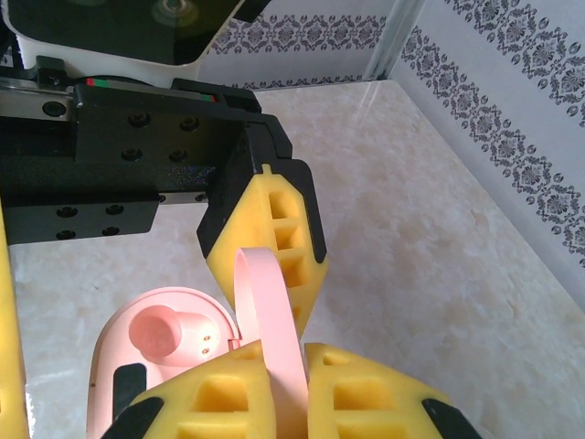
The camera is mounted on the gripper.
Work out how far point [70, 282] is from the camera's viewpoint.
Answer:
The estimated depth of point [70, 282] from the camera is 40.3 cm.
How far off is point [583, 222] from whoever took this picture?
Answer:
From where the picture was taken, point [583, 222] is about 52.1 cm away.
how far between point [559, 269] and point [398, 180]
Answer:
The actual distance between point [559, 269] and point [398, 180] is close to 28.7 cm.
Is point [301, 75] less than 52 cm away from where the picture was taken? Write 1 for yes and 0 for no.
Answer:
0
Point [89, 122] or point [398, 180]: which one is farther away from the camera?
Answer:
As for point [89, 122] and point [398, 180], the farther away is point [398, 180].
